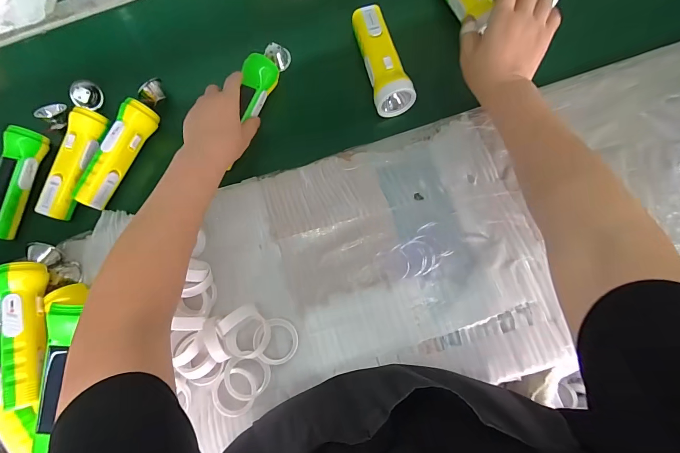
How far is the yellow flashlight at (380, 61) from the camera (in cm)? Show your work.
Edge pixels: (364, 6), (400, 115)
Physical size ≈ 16.2 cm
Size in pixels = √((400 - 364)² + (115 - 6)²) = 115 px
Focal length ≈ 320 px
Depth = focal length × physical size / size in pixels = 320 × 16.2 / 115 = 45.1 cm
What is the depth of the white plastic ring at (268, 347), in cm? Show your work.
Edge pixels: (277, 318), (277, 365)
Physical size ≈ 5.9 cm
Size in pixels = 365 - 318 = 47 px
Depth = focal length × physical size / size in pixels = 320 × 5.9 / 47 = 40.2 cm
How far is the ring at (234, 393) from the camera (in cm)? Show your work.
Edge pixels: (236, 362), (236, 417)
Physical size ≈ 6.6 cm
Size in pixels = 417 - 362 = 55 px
Depth = focal length × physical size / size in pixels = 320 × 6.6 / 55 = 38.4 cm
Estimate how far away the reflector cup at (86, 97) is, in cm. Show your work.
Edge pixels: (68, 95), (104, 96)
Physical size ≈ 5.4 cm
Size in pixels = √((104 - 68)² + (96 - 95)²) = 36 px
Depth = focal length × physical size / size in pixels = 320 × 5.4 / 36 = 48.0 cm
